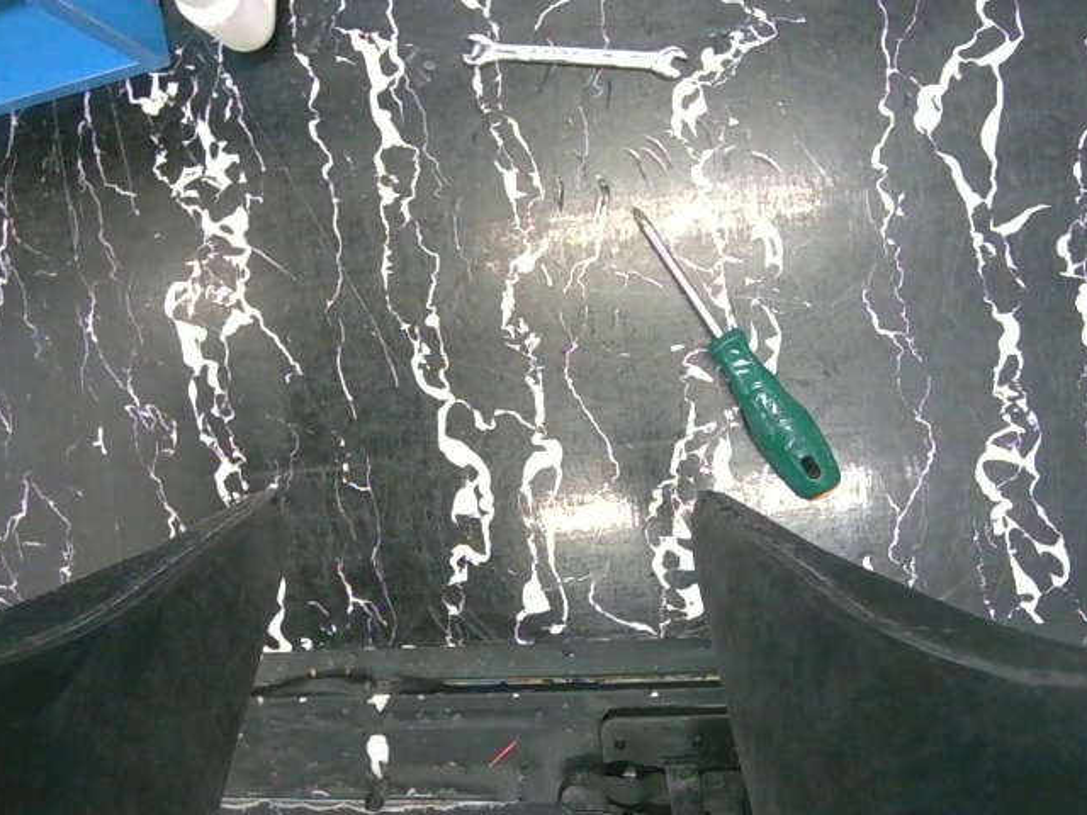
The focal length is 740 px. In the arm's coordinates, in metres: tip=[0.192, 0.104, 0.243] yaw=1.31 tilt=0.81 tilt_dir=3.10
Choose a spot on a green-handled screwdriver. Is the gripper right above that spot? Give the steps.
Green-handled screwdriver: at (782, 425)
Spot straight below the gripper: (575, 411)
Offset right in the image ≈ 0.096 m
Offset up in the image ≈ -0.003 m
Image right, in the arm's axes = (cos(yaw), sin(yaw)) = (cos(1.31), sin(1.31)) = (0.258, 0.966)
Image up, in the arm's axes = (-sin(yaw), cos(yaw)) = (-0.966, 0.258)
Move = offset right × image right + offset up × image up = 0.096 × (0.258, 0.966) + (-0.003) × (-0.966, 0.258) = (0.028, 0.092) m
Goal = tip + move = (0.192, 0.104) + (0.028, 0.092) = (0.220, 0.196) m
Distance to move = √(0.028² + 0.092²) = 0.096 m
Lined up (within 0.02 m)? 0.096 ≥ 0.02, so no
